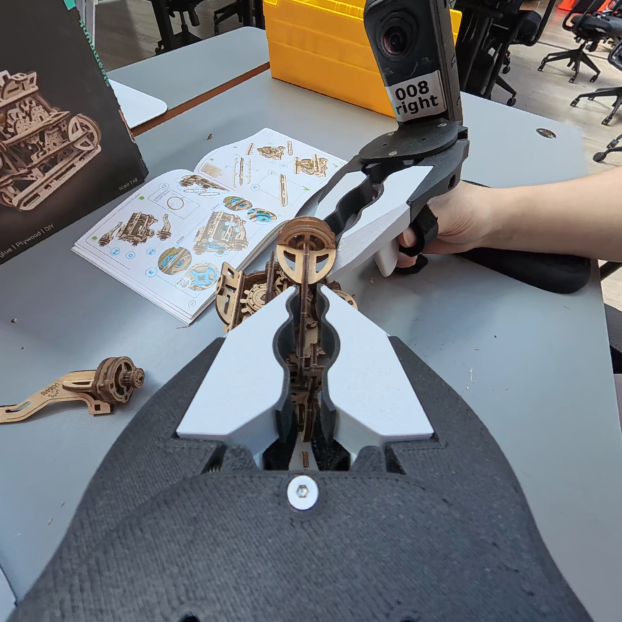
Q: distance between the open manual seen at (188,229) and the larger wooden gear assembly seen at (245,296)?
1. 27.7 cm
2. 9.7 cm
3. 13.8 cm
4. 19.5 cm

3. 13.8 cm

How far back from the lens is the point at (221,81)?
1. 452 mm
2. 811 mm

1. 452 mm

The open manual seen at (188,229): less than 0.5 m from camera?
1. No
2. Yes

2. Yes

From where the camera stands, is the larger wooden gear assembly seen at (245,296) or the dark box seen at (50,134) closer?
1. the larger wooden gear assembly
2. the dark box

1. the larger wooden gear assembly

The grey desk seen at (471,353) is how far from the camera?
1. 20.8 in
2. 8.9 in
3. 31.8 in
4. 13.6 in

2. 8.9 in

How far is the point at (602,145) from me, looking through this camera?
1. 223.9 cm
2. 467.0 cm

1. 223.9 cm

